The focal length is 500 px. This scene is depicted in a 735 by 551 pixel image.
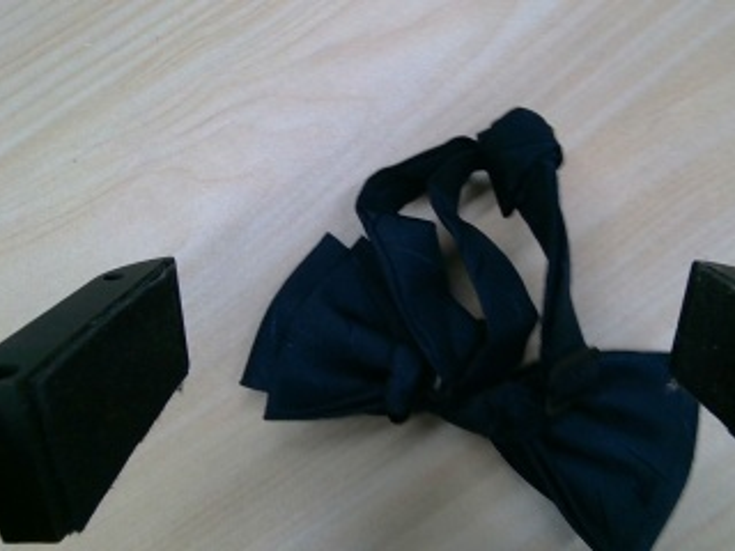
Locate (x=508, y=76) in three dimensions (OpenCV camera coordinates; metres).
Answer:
(0.043, -0.061, 0.149)

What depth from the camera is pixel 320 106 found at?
0.15 m

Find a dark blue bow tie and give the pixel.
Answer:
[460, 357]

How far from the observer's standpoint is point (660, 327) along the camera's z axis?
0.13m

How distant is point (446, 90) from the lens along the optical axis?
15.1 cm

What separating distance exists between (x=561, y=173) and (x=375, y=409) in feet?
0.28

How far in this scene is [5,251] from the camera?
0.16 metres

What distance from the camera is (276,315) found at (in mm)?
139

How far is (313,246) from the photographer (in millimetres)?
149

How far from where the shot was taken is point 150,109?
0.530 ft

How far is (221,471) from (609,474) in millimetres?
104

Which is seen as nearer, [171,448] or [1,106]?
[171,448]

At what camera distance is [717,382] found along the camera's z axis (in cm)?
8.1

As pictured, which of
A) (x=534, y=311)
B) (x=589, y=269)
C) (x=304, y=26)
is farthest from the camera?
(x=304, y=26)

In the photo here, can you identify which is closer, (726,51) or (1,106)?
(726,51)

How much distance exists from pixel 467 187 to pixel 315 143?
48 millimetres

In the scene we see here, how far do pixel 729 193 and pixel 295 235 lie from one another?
127mm

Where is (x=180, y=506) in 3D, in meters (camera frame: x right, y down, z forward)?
(-0.052, 0.065, 0.143)
